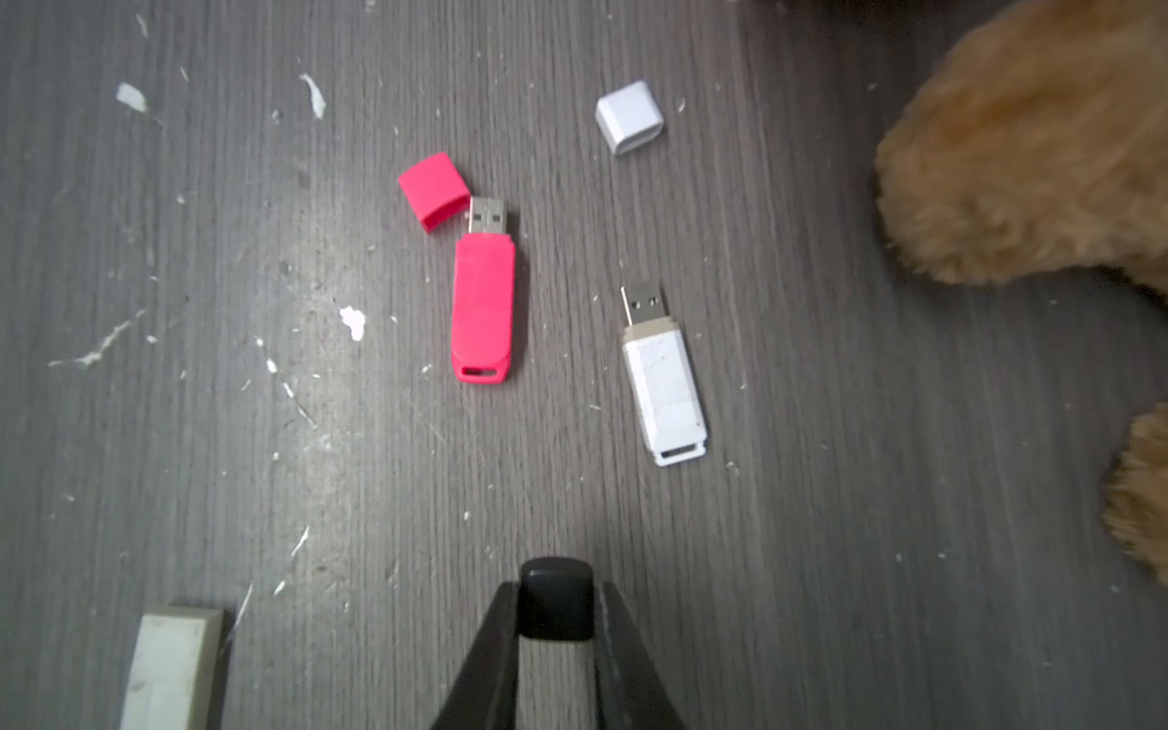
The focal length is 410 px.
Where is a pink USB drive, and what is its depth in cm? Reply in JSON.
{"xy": [484, 254], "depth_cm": 12.6}
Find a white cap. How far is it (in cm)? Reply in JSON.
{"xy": [630, 120], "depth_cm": 13.4}
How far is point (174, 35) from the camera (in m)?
0.14
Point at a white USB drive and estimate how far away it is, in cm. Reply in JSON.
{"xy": [654, 353], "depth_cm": 12.5}
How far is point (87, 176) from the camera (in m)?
0.14
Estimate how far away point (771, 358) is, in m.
0.14
